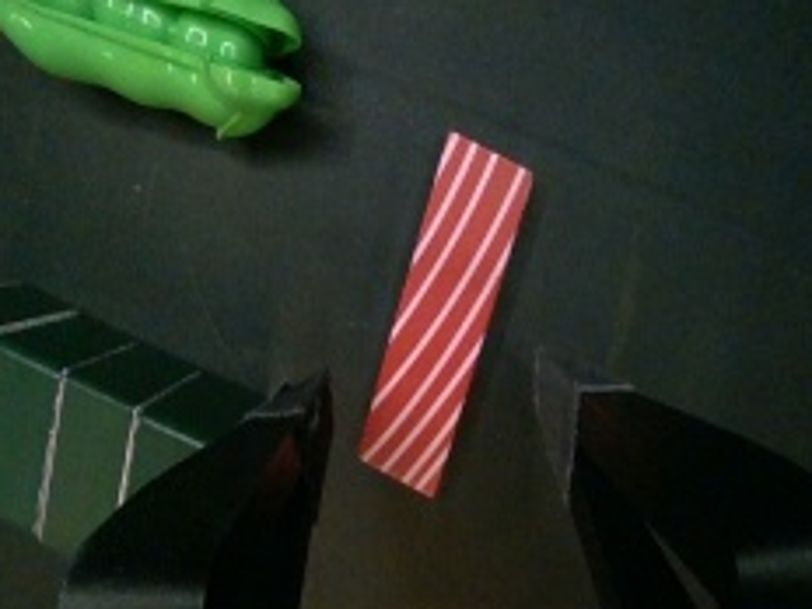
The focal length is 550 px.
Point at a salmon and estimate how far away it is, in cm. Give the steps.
Position in the image: (446, 309)
Edge pixels: (399, 301), (489, 329)
Apparent size = √((489 − 399)² + (329 − 301)²) = 94 px
Actual size ≈ 2.4 cm
Distance = focal length × actual size ÷ apparent size = 550 × 2.4 ÷ 94 = 14.0 cm
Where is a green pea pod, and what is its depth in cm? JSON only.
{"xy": [155, 22], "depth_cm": 12.9}
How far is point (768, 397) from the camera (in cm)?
14.2
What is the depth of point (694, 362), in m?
0.143
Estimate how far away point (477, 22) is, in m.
0.144
